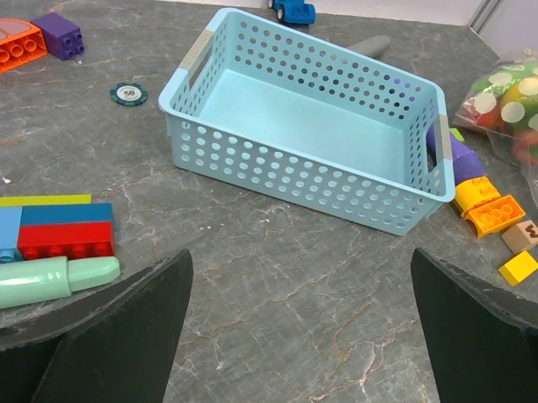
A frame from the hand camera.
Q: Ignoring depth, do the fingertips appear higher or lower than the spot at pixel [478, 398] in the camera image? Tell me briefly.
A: In the camera image, the fingertips appear higher than the spot at pixel [478, 398].
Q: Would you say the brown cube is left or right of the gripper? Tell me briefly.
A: Easy: right.
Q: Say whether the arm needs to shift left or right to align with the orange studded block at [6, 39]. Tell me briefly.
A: Pretty sure it's left.
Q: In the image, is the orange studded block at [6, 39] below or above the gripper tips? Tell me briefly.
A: The orange studded block at [6, 39] appears above the gripper tips in the image.
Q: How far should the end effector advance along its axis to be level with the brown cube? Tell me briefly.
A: Roughly 18.6 centimetres ahead of the tips.
